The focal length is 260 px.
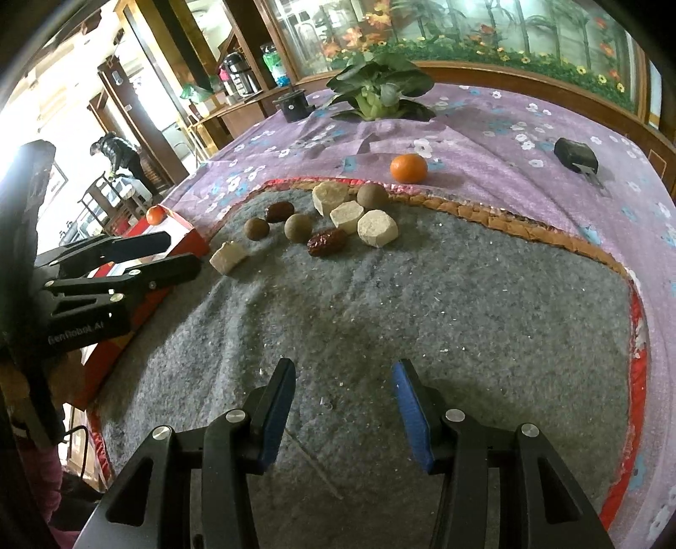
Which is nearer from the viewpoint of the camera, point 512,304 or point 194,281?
point 512,304

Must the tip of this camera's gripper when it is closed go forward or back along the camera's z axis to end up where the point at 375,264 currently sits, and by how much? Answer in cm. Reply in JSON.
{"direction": "forward", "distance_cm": 4.3}

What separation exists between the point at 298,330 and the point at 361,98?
1.128ft

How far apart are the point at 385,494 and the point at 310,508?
0.039 metres

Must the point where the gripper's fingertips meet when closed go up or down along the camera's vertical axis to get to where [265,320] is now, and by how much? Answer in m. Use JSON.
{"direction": "up", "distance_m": 0.022}

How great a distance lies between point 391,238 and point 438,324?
0.067 meters

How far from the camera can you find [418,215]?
0.183 meters

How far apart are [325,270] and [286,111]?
18.16 inches

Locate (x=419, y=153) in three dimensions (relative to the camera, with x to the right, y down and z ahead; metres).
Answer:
(0.083, -0.155, 0.236)

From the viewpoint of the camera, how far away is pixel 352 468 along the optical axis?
110mm

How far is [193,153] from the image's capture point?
1829 mm

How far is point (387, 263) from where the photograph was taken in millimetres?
170

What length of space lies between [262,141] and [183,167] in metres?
3.602

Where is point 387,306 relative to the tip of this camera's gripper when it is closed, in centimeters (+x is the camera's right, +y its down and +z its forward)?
(2.7, -3.3, 2.4)

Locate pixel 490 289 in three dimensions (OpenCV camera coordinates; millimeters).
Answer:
(90, -6, 138)

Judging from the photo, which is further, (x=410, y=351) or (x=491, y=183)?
(x=491, y=183)

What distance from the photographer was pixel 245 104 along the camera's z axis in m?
1.146

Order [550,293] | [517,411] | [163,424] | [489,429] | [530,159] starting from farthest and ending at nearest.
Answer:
1. [530,159]
2. [163,424]
3. [550,293]
4. [517,411]
5. [489,429]

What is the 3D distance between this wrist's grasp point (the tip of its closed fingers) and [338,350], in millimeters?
20

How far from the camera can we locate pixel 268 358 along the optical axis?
15.6 cm

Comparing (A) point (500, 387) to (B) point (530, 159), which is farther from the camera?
(B) point (530, 159)

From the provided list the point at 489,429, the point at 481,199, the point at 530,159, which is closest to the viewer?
the point at 489,429

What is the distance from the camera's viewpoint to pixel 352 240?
0.189 m

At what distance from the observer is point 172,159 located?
2688 millimetres

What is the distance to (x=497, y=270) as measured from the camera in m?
0.143

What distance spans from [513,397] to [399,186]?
182 mm

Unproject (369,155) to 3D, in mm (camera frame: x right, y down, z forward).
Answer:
(32, -160, 255)
